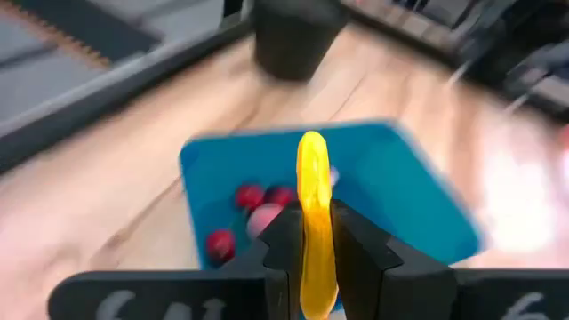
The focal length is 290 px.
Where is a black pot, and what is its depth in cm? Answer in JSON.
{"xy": [299, 25], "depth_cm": 30.0}
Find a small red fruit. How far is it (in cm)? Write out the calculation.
Position in the image: (250, 196)
Endpoints: (236, 197), (263, 197)
Span in the image = 263 - 236 = 27 px
True span ≈ 2.3 cm
Distance from the camera = focal length * true span / span in the image = 290 * 2.3 / 27 = 24.7 cm
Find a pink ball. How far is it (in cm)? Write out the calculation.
Position in the image: (260, 216)
Endpoints: (247, 231), (275, 204)
Span in the image = sqrt((275 - 247)^2 + (231 - 204)^2) = 39 px
True span ≈ 2.9 cm
Distance from the camera = focal length * true span / span in the image = 290 * 2.9 / 39 = 21.6 cm
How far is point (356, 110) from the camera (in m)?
0.376
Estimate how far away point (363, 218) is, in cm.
8.8
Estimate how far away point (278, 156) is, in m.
0.227
